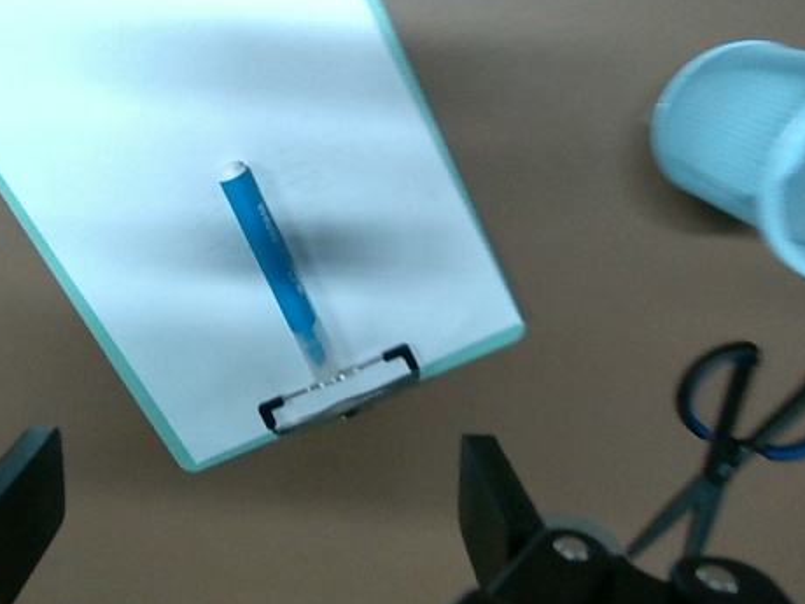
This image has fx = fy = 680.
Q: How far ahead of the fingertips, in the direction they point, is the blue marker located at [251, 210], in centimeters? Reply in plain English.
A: The along-axis distance from the fingertips to the blue marker located at [251, 210] works out to 18.9 centimeters.
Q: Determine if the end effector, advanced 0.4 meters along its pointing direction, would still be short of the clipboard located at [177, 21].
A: No
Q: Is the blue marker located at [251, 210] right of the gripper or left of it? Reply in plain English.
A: Aligning the TCP with the blue marker located at [251, 210] requires a shift to the left.
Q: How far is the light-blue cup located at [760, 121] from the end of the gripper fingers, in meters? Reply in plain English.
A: The light-blue cup located at [760, 121] is located 0.232 meters from the end effector's fingertips.
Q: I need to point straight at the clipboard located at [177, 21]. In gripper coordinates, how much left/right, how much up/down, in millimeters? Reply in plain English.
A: Aligning the claw with the clipboard located at [177, 21] in the end effector's frame takes 54 millimeters to the left and 129 millimeters up.
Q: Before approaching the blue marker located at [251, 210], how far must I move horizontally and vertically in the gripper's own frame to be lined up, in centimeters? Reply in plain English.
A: To center the blue marker located at [251, 210] on the tool axis, the gripper moves 1.9 centimeters to the left and 3.5 centimeters up.
